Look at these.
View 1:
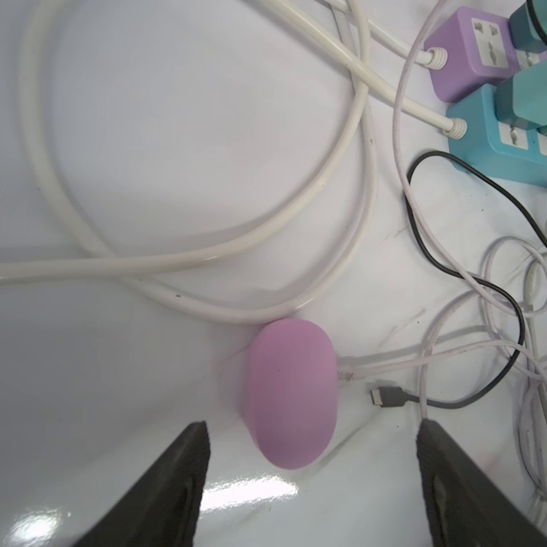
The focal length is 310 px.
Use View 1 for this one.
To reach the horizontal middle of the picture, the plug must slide left.
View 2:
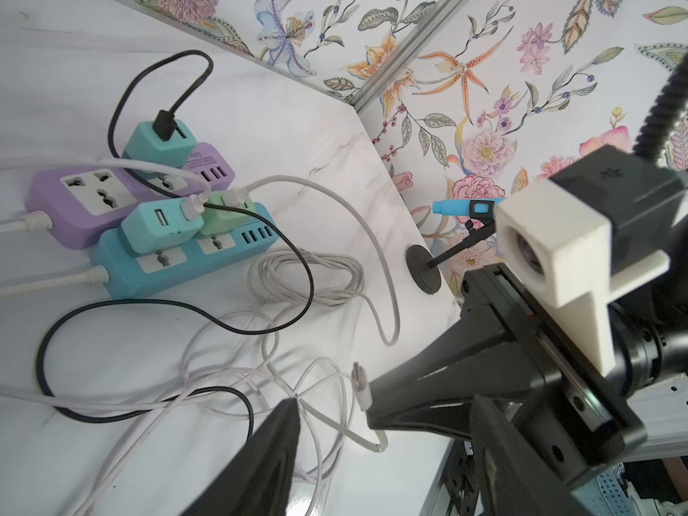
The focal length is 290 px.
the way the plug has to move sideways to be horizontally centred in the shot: right.
